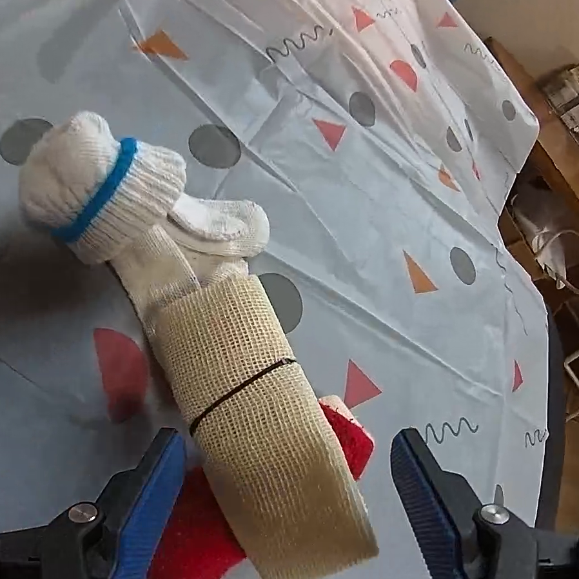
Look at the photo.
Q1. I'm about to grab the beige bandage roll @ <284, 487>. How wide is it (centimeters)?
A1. 4 centimeters

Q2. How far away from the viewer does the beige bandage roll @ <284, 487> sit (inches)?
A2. 4 inches

